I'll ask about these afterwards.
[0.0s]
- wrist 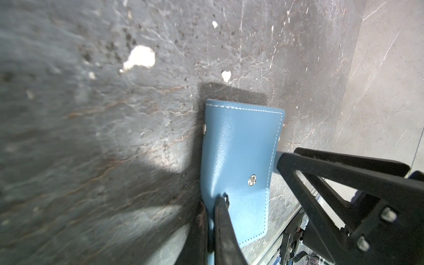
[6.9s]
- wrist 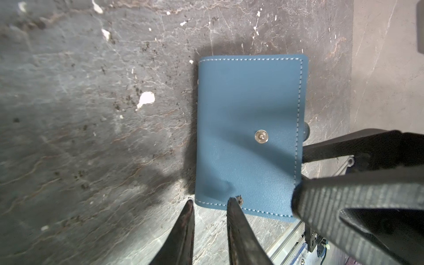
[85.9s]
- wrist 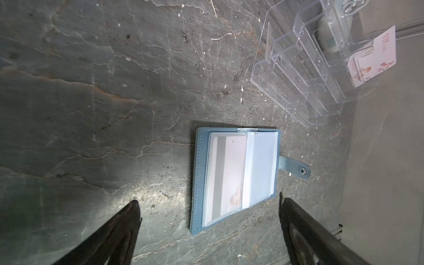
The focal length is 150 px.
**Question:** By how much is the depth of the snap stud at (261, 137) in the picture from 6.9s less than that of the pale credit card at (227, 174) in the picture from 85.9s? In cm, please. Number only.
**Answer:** 7.0

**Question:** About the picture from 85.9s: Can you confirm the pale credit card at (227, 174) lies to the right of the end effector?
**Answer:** yes

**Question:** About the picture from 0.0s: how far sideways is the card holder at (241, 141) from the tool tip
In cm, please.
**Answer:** right 1.9

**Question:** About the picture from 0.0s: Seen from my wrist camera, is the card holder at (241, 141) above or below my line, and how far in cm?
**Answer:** up 3.9

